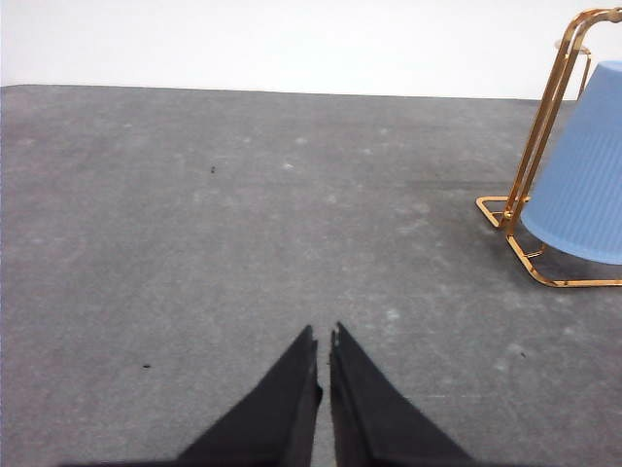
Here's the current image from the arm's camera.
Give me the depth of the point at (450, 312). Approximately 30.0 centimetres.
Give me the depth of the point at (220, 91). Approximately 69.0 centimetres.
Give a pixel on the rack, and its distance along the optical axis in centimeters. (530, 264), 34.7 centimetres
